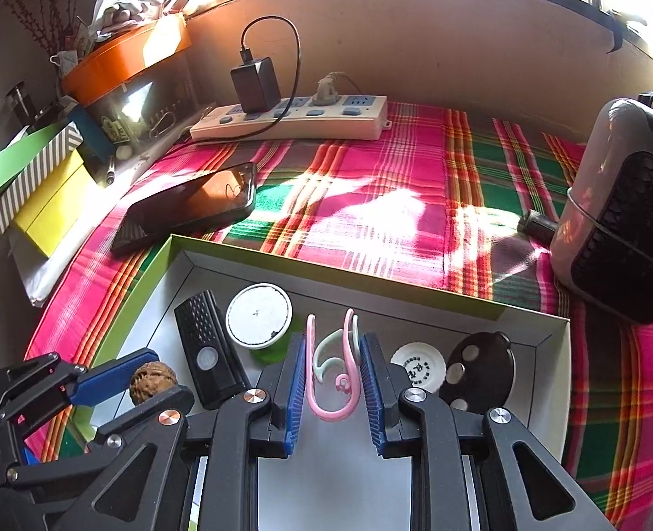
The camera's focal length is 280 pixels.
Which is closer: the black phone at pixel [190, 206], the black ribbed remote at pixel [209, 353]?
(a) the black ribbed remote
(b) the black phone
a
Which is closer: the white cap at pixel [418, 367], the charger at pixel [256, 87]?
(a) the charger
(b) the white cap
b
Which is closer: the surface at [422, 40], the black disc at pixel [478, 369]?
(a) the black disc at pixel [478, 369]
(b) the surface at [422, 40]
a
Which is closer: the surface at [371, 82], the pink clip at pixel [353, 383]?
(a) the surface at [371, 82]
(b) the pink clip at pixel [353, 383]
b
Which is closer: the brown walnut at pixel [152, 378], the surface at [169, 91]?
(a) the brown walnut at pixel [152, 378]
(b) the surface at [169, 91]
a
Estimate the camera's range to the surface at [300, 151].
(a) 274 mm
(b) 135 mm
a
